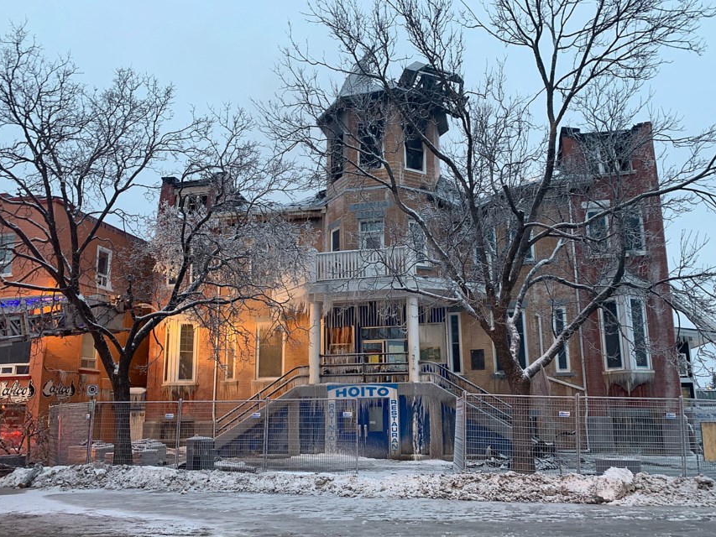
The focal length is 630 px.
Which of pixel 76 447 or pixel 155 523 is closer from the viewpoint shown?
pixel 155 523

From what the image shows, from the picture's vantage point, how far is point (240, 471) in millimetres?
13956

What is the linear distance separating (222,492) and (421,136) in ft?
29.1

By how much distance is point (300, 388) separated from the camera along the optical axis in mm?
19217

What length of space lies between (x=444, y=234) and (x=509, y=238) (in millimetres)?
2080

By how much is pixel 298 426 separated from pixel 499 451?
14.8ft

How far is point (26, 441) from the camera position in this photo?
1755cm

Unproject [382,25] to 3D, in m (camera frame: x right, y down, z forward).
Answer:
(0.55, -5.48, 14.20)

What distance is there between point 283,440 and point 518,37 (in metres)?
10.2

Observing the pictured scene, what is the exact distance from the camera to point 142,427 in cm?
1650

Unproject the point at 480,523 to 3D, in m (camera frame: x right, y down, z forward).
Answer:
(1.80, 3.74, 9.19)

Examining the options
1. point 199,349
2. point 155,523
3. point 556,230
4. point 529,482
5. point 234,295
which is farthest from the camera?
point 199,349

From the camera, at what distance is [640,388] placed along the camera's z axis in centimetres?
2000

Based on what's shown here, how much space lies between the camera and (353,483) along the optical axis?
12.4 metres

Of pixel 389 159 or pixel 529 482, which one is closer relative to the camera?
pixel 529 482

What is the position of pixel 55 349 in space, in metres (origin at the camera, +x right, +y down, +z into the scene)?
(-11.24, 3.01, 23.61)

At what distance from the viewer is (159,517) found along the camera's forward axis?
1014 centimetres

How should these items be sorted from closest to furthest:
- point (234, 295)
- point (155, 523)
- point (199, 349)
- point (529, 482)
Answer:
point (155, 523)
point (529, 482)
point (234, 295)
point (199, 349)

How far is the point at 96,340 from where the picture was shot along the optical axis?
1608 cm

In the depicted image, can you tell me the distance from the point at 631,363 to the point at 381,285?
840 cm

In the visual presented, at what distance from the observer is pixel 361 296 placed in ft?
64.3

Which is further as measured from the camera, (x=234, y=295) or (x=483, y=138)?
(x=234, y=295)

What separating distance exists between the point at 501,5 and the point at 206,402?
11.0 meters
